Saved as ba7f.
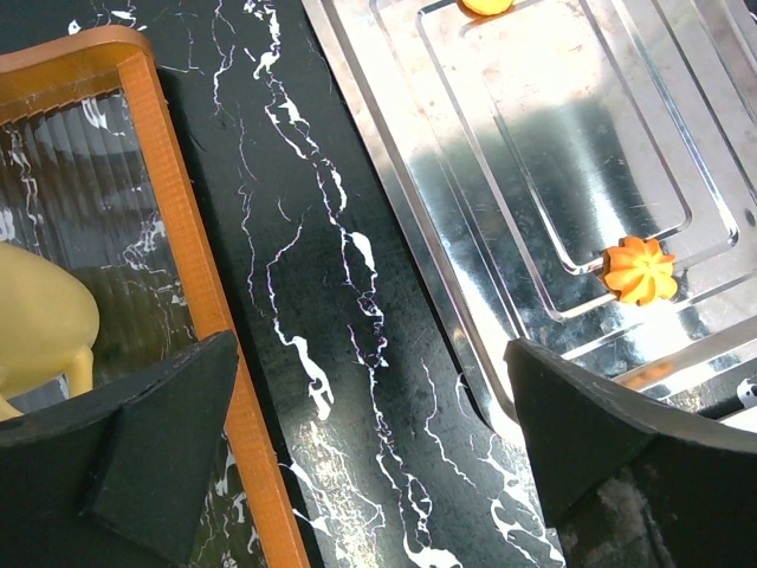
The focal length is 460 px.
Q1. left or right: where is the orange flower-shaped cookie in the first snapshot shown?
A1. right

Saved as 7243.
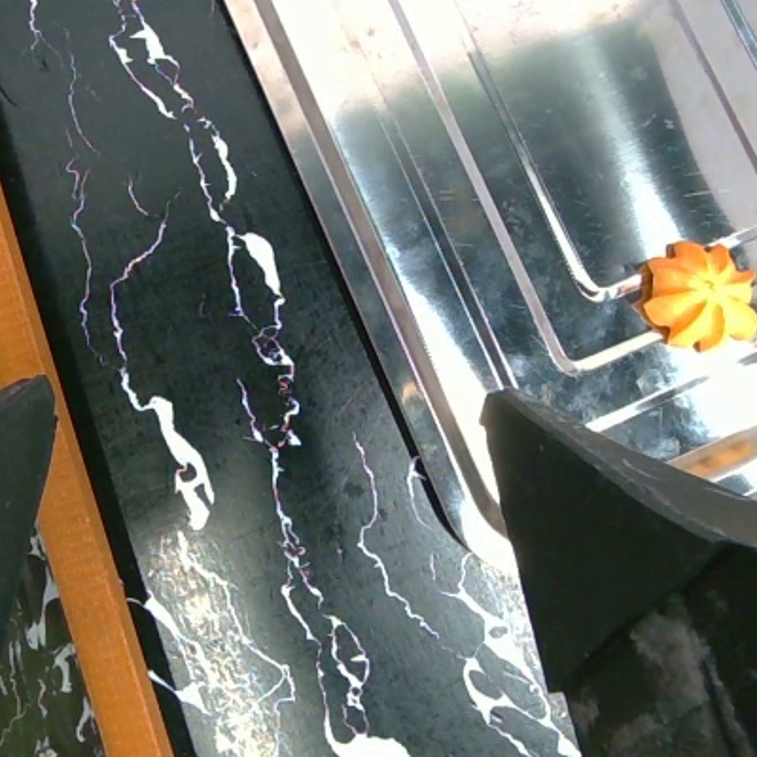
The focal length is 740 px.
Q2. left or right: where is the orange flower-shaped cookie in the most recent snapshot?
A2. right

